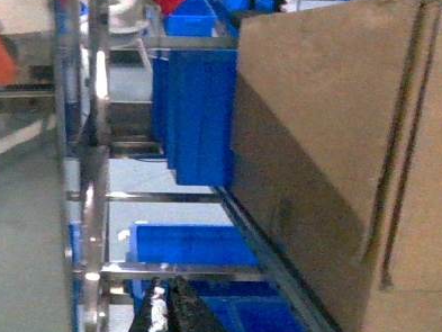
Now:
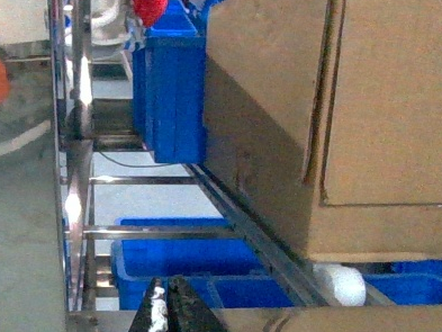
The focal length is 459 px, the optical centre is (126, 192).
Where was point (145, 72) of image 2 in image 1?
[168, 82]
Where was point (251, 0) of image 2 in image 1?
[296, 23]
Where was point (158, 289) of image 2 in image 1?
on the gripper
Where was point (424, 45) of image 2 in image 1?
out of view
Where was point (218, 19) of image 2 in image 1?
[253, 35]
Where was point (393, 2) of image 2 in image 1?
out of view
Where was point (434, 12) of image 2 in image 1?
out of view
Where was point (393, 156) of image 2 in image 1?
out of view
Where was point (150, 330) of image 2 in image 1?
on the gripper
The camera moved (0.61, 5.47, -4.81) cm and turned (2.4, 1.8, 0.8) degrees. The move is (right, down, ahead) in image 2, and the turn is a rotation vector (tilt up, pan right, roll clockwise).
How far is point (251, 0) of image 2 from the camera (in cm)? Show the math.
Same point in image 1: (296, 23)
Lens distortion: small
Corrected for the turn = (296, 23) rotated by (-2.4, -1.8, -0.8) degrees = (275, 44)
Disparity in y = 44 − 0 = 44 px
Pixels from centre = 44 − 192 = -148 px
Depth = (focal length × move down − pixels from centre × move ahead) ÷ disparity = (459 × 5.47 − (-148) × (-4.81)) ÷ 44 = (2510.73 − 711.88) ÷ 44 = 1798.85 ÷ 44 = 40.9 cm
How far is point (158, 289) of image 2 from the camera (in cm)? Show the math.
Same point in image 1: it moves with the camera, so can't triangulate
Depth by eye ≈ 9.4 cm
